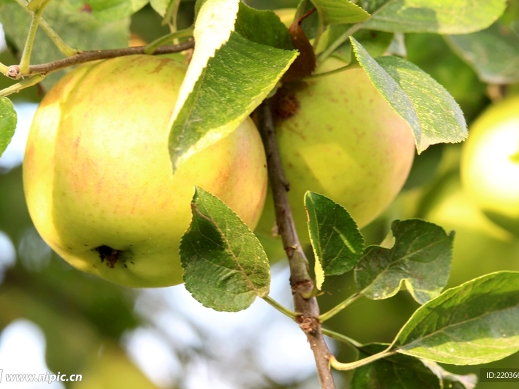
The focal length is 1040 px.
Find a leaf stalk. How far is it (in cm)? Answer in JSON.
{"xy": [30, 41], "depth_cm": 30.9}
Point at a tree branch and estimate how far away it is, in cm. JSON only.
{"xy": [96, 56], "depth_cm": 33.2}
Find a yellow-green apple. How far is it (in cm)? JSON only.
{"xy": [127, 170], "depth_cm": 31.0}
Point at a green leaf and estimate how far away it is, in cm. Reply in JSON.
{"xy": [219, 76], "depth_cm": 29.1}
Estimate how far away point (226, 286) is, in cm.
31.7
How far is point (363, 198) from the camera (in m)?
0.39
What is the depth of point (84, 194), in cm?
31.4
